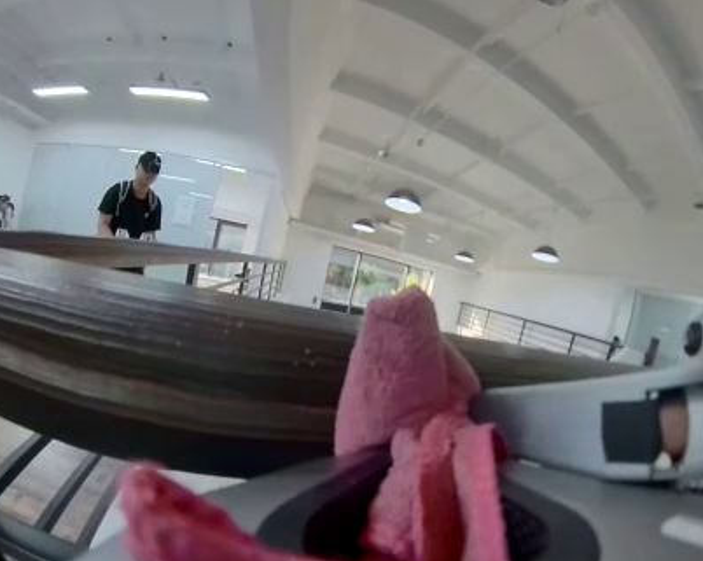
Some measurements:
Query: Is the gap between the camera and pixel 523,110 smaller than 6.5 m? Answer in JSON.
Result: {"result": true}
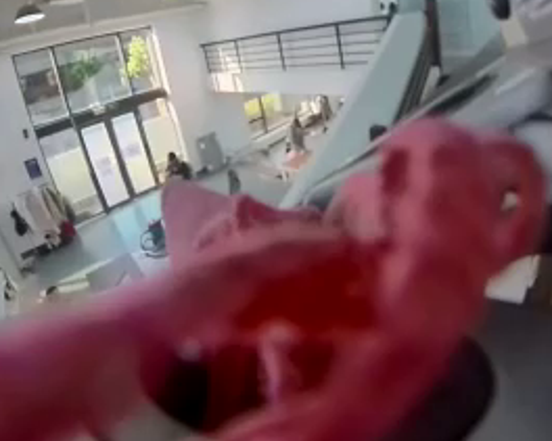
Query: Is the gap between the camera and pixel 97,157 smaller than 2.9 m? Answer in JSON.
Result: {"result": false}
